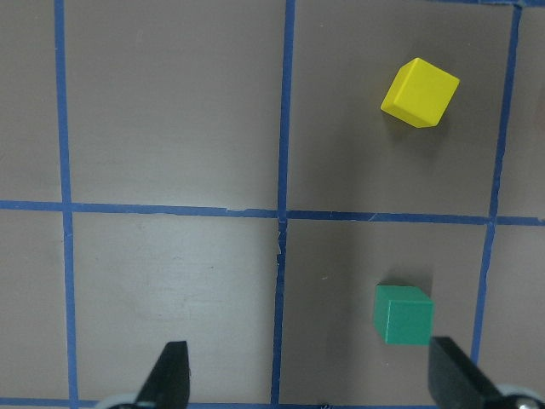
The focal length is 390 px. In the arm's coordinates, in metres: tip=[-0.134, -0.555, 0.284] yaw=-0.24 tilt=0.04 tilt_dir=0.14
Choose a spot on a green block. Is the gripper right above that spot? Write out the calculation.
Green block: pixel (404, 310)
Going straight down, the gripper lands at: (278, 231)
Error right in the image ≈ 0.129 m
Error up in the image ≈ -0.081 m
Image right, in the arm's axes = (cos(yaw), sin(yaw)) = (cos(-0.24), sin(-0.24)) = (0.971, -0.238)
Image up, in the arm's axes = (-sin(yaw), cos(yaw)) = (0.238, 0.971)
Move = error right × image right + error up × image up = 0.129 × (0.971, -0.238) + (-0.081) × (0.238, 0.971) = (0.106, -0.109) m
Goal = tip + move = (-0.134, -0.555) + (0.106, -0.109) = (-0.028, -0.664) m
Length of the move = √(0.106² + (-0.109)²) = 0.152 m
Lined up (within 0.02 m)? 0.152 ≥ 0.02, so no
